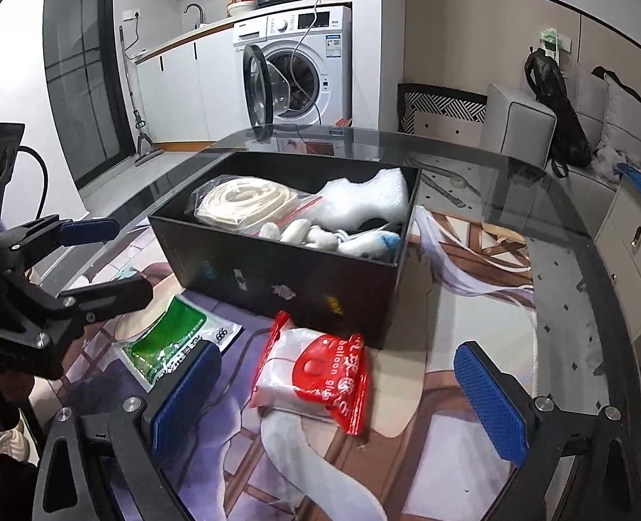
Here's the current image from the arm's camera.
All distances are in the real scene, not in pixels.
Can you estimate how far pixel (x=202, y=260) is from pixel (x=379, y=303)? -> 4.8 inches
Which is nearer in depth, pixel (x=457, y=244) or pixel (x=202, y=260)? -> Pixel (x=202, y=260)
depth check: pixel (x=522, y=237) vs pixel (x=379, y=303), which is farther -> Pixel (x=522, y=237)
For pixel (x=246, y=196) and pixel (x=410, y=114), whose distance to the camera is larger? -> Pixel (x=410, y=114)
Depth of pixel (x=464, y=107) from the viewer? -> 52.4 inches
